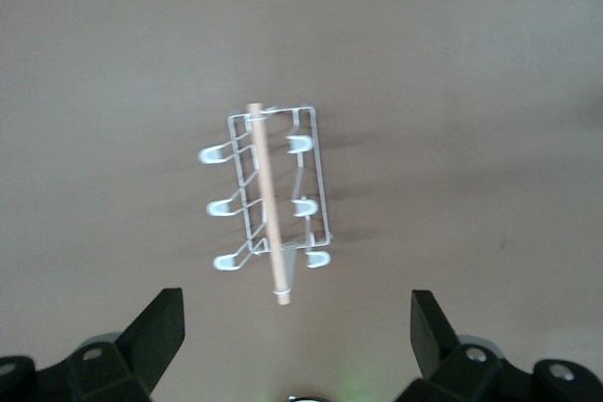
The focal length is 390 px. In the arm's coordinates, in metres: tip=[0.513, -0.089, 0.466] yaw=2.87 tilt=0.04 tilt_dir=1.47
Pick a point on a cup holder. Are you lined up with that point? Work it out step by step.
Cup holder: at (303, 208)
Going straight down, the gripper lands at: (313, 168)
Gap right in the picture ≈ -0.010 m
Gap up in the picture ≈ -0.029 m
Picture right, in the arm's axes = (cos(yaw), sin(yaw)) = (cos(2.87), sin(2.87)) = (-0.963, 0.268)
Picture up, in the arm's axes = (-sin(yaw), cos(yaw)) = (-0.268, -0.963)
Move = gap right · picture right + gap up · picture up = -0.010 · (-0.963, 0.268) + (-0.029) · (-0.268, -0.963) = (0.017, 0.025) m
Goal = tip + move = (0.513, -0.089) + (0.017, 0.025) = (0.530, -0.064) m
Length of the move = √(0.017² + 0.025²) = 0.030 m
Lined up (within 0.02 m)? 0.030 ≥ 0.02, so no
